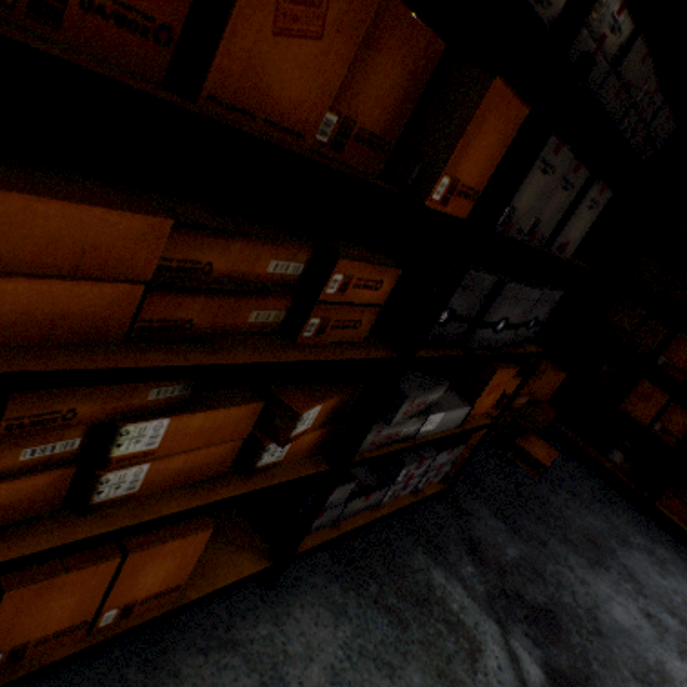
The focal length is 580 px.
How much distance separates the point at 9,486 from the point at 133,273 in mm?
449

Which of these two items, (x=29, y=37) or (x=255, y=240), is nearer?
(x=29, y=37)

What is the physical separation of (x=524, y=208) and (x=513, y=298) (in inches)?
17.6

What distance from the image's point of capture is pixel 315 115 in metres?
0.99

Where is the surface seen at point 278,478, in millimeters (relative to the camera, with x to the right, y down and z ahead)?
(-168, 373, 1608)

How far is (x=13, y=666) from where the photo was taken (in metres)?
1.33

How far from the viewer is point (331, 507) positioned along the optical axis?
2111 mm

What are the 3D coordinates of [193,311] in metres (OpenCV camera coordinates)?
(-0.27, -0.06, 1.12)

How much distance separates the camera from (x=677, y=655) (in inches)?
107

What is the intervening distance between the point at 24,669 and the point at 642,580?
10.3ft

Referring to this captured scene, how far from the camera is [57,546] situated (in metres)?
1.14

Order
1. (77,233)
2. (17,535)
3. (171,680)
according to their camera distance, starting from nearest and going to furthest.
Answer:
(77,233) → (17,535) → (171,680)

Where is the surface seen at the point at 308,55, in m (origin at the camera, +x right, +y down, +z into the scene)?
(-0.05, -0.44, 0.91)

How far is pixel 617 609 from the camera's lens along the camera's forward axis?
2.81m

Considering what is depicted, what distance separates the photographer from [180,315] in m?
1.10

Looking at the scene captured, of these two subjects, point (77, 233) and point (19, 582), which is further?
point (19, 582)

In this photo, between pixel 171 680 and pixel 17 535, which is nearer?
pixel 17 535

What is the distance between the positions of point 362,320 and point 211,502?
0.58 metres

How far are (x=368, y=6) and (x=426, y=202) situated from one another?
0.39m

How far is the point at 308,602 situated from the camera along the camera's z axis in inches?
78.5

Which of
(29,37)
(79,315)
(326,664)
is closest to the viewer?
(29,37)

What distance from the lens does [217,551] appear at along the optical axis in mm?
1862

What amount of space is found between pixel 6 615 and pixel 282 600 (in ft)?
3.06
